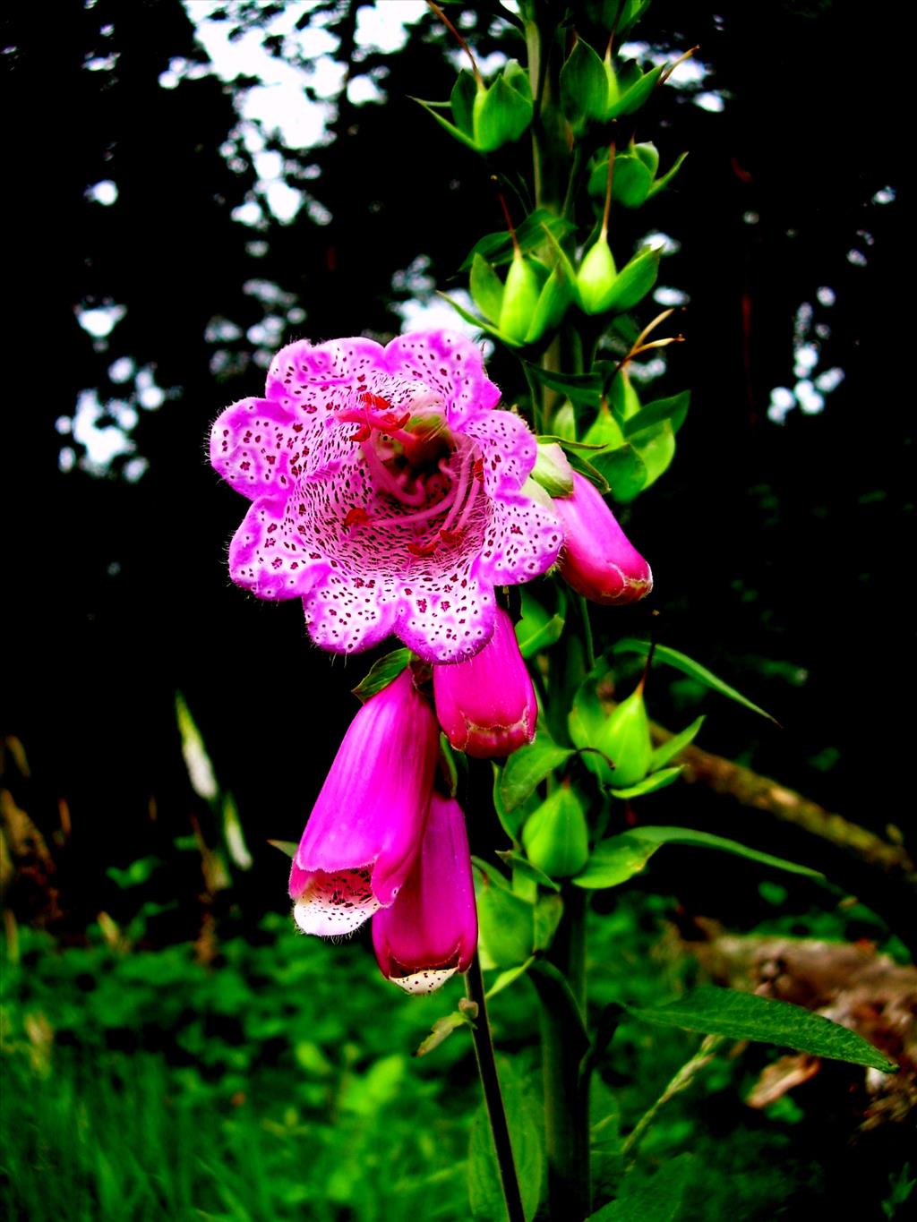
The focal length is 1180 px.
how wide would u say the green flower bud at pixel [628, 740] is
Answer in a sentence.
I'd put it at 1.1 cm.

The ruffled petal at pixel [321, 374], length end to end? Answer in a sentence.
It comes to about 2.1 cm.

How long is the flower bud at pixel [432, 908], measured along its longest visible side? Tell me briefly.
Probably 3.4 cm.

